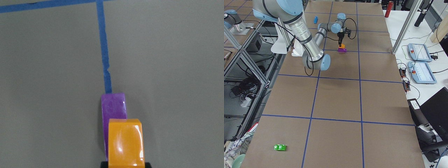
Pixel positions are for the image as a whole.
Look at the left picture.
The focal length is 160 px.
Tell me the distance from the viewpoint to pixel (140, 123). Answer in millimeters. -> Estimated at 156 millimeters.
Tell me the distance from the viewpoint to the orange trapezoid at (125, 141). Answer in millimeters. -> Estimated at 150 millimeters.
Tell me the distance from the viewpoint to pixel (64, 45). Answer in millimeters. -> Estimated at 232 millimeters.
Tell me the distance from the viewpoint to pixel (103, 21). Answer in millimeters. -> Estimated at 232 millimeters.
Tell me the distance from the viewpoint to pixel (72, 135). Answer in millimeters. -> Estimated at 231 millimeters.
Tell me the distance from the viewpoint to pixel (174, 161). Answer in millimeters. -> Estimated at 230 millimeters.
